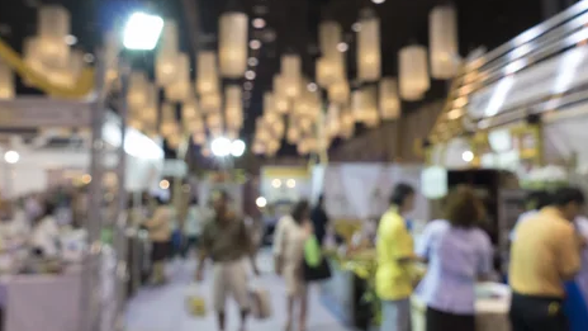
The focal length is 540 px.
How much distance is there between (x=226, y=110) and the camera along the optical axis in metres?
11.2

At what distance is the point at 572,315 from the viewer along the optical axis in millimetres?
2904

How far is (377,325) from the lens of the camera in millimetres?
5271

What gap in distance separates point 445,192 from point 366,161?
436 inches

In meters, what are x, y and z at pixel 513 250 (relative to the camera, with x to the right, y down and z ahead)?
(1.25, 0.48, 3.08)

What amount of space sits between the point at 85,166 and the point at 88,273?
3.92 m

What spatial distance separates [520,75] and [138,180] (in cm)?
535

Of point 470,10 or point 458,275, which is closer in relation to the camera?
point 458,275

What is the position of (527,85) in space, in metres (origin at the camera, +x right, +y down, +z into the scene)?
(2.29, -0.78, 5.30)

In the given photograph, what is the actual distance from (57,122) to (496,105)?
4.34 meters

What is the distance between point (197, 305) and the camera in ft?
19.1

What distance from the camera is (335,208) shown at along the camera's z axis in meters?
8.77

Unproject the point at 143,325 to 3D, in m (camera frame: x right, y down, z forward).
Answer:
(-1.66, 1.77, 6.07)

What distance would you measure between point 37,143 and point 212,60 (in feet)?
9.70

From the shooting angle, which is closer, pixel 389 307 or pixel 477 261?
pixel 477 261

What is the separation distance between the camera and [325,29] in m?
6.92

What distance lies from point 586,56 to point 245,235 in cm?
333

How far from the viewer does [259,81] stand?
13.8 m

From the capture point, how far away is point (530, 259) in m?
2.88

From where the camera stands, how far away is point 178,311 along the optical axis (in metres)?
6.89

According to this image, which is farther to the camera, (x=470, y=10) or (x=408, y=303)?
(x=470, y=10)

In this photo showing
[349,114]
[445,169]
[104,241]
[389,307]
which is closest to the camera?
[389,307]

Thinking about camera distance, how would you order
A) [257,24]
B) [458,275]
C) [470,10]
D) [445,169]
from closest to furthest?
[458,275], [445,169], [470,10], [257,24]
